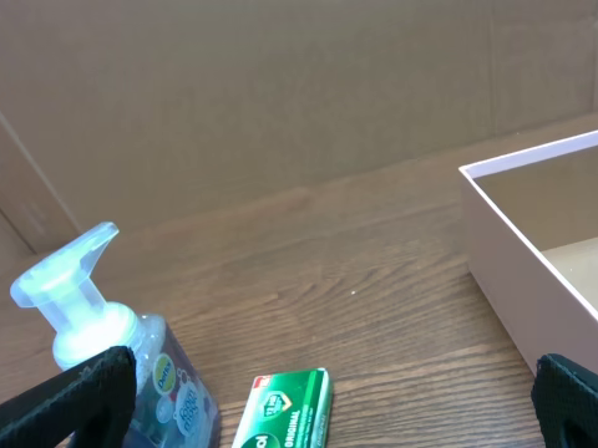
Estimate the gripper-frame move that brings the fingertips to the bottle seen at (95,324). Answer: Left by 4.8 inches, down by 2.5 inches, forward by 3.5 inches
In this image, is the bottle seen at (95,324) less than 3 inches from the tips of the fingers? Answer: No
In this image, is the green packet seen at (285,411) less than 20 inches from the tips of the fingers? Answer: Yes
